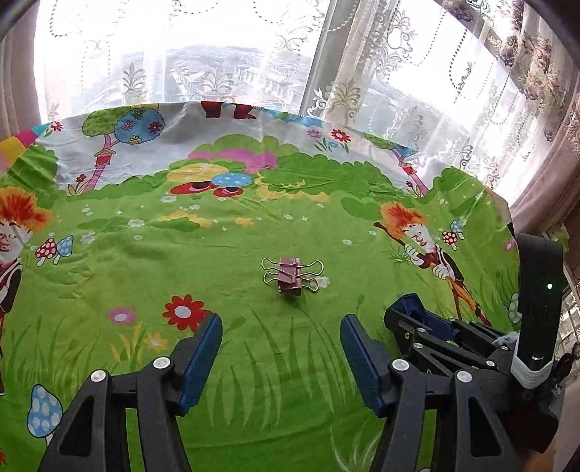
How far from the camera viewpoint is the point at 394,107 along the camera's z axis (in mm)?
465

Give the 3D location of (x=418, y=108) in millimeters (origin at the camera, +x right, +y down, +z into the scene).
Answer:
(315, -317, 449)

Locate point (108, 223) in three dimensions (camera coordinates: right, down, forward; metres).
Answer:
(-0.207, -0.020, 0.210)

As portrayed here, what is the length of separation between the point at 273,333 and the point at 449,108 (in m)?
0.686

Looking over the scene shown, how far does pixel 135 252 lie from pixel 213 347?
0.517 ft

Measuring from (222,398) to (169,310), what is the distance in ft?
0.269

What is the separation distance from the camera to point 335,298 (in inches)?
8.47

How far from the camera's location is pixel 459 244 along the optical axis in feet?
1.112

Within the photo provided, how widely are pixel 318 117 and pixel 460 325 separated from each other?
489mm

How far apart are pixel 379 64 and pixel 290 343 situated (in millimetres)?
602

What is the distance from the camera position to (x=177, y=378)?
0.064 meters

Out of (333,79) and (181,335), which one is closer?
(181,335)

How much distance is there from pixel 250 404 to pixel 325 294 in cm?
12.1

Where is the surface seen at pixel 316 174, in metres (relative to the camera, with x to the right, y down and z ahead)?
(0.043, -0.099, 0.371)

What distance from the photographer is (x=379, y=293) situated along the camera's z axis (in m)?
0.232

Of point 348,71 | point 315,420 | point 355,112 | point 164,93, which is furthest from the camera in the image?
point 355,112

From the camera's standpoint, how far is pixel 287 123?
421 millimetres

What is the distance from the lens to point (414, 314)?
181 millimetres

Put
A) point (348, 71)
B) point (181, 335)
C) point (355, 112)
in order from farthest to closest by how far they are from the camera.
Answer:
point (355, 112) > point (348, 71) > point (181, 335)

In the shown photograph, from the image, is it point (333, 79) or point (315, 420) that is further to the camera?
point (333, 79)

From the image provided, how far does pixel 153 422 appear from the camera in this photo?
4.0cm

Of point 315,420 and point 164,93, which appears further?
point 164,93

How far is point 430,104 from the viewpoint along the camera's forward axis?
467 millimetres
